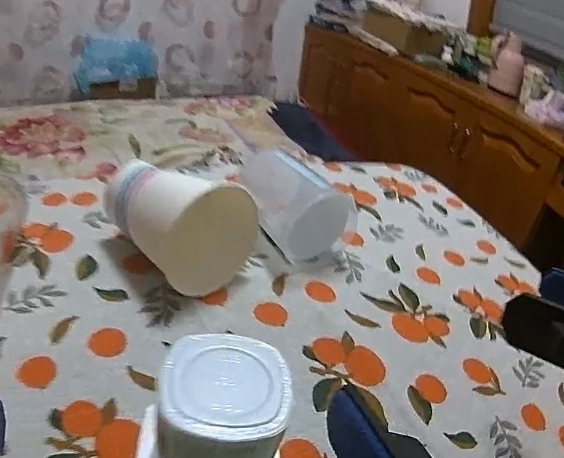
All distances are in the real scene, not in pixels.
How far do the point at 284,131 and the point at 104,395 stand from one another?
4.059ft

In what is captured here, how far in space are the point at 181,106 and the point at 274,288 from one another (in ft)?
4.124

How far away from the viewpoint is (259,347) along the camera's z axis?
0.520 ft

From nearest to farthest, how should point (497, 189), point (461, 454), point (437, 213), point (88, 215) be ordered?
point (461, 454)
point (88, 215)
point (437, 213)
point (497, 189)

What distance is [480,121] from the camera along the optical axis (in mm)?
1409

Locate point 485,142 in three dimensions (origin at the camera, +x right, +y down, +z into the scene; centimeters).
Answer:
(70.7, -29.8, 140.4)

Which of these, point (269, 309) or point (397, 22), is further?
point (397, 22)

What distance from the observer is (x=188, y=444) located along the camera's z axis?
0.124 metres

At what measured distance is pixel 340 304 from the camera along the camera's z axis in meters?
0.284

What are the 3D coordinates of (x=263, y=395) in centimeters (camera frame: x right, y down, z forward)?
(-0.5, 5.4, 14.0)

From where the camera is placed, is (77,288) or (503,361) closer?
(77,288)

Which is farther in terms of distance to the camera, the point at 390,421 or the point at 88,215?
the point at 88,215

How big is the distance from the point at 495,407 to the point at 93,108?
1354 millimetres

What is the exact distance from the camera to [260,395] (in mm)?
140

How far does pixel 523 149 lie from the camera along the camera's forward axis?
1264 millimetres

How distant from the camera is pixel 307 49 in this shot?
2296mm

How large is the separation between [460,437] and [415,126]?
160.8 centimetres

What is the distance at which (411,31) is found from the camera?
5.456 ft

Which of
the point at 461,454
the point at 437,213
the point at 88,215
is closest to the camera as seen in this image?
the point at 461,454

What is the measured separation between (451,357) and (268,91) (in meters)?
2.177

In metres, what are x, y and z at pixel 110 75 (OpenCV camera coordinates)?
(-0.726, -0.704, 1.808)

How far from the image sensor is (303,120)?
1447 mm

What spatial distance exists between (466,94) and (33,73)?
182.1 centimetres
